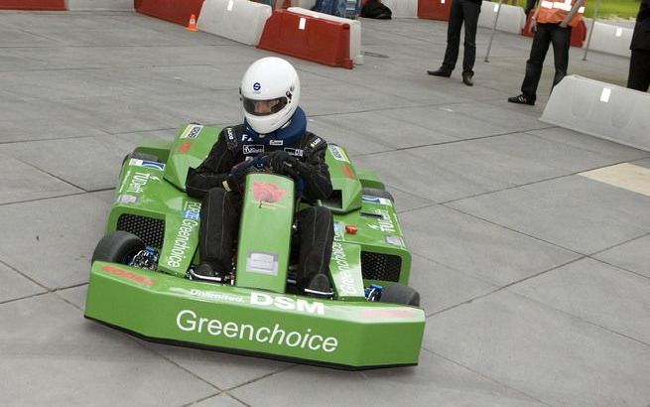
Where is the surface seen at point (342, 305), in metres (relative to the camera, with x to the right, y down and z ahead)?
(0.09, 0.49, 4.80)

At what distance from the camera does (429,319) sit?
575 centimetres

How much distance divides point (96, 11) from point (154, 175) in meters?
9.69

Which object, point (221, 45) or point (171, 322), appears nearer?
point (171, 322)

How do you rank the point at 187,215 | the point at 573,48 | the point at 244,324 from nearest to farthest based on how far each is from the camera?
the point at 244,324 < the point at 187,215 < the point at 573,48

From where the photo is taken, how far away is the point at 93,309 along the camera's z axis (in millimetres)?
4730

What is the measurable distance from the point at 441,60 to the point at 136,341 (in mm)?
11990

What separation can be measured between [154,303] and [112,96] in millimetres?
5758

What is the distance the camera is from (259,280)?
5008 mm

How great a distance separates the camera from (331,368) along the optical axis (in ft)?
15.8

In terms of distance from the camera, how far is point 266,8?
47.4ft

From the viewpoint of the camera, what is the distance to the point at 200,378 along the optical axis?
4559 mm

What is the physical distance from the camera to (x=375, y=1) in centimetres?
1955

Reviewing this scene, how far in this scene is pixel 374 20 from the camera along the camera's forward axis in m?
19.6

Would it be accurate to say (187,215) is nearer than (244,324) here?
No

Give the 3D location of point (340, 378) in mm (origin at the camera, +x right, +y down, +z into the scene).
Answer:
(77, 847, 4789)

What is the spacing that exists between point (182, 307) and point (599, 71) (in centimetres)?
1513

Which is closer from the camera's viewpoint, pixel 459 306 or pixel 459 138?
pixel 459 306

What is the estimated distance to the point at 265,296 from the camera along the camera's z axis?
15.5 feet

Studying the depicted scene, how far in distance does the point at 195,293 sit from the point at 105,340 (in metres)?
0.54

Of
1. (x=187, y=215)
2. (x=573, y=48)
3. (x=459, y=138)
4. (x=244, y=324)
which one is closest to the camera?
(x=244, y=324)

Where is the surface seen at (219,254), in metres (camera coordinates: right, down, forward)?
(-0.55, 0.27, 5.14)

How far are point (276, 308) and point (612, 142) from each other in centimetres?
828
